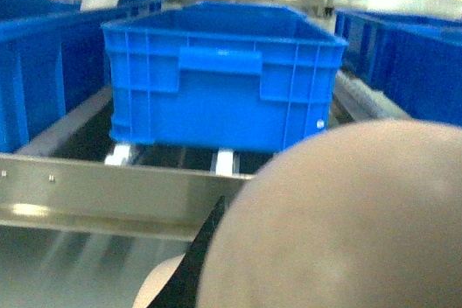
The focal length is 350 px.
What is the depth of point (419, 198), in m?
0.063
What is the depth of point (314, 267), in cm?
6.0
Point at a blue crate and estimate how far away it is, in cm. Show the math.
Position in the image: (210, 73)
Endpoints: (111, 68), (333, 83)
Apparent size = sqrt((333 - 111)**2 + (83 - 68)**2) = 223 px
True size ~ 29.7 cm
Distance = focal length * true size / apparent size = 350 * 29.7 / 223 = 46.6 cm
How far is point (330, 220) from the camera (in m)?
0.064
